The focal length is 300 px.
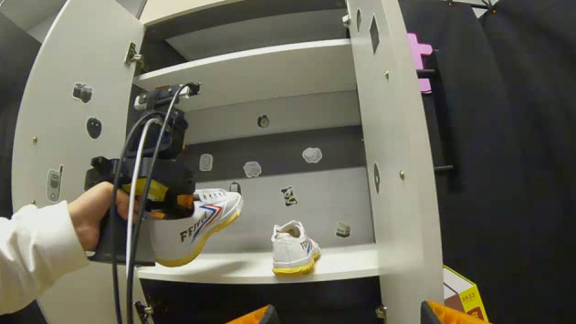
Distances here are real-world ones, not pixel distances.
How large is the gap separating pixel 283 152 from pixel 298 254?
43.7 cm

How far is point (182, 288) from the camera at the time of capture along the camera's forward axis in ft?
2.214

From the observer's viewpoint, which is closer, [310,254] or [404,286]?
[404,286]

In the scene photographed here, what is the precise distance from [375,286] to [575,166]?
772 millimetres

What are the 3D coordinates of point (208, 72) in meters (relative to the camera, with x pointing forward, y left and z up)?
(0.632, 0.191, 0.231)

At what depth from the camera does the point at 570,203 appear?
59.0 centimetres

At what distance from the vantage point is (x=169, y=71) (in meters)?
0.599

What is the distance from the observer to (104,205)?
301 mm

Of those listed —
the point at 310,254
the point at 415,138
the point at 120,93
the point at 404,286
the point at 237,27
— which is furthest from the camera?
the point at 237,27

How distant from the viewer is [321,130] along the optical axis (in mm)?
824

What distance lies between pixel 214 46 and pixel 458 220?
0.994 m

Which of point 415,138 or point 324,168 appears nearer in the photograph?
point 415,138

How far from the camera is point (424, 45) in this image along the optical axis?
94.2cm

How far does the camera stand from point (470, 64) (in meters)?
0.911

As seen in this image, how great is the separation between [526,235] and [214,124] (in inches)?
45.27

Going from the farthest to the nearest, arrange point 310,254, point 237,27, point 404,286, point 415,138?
1. point 237,27
2. point 310,254
3. point 404,286
4. point 415,138

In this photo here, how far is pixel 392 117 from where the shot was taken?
251 mm

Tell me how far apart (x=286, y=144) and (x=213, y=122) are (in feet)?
0.819

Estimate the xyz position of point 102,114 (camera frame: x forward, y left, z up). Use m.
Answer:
(0.491, 0.375, 0.106)

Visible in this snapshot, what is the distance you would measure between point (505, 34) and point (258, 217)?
125.6cm

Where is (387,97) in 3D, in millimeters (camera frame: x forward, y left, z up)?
(264, -94, 72)

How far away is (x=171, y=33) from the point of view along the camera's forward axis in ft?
2.265

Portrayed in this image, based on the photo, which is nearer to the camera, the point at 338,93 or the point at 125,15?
the point at 125,15
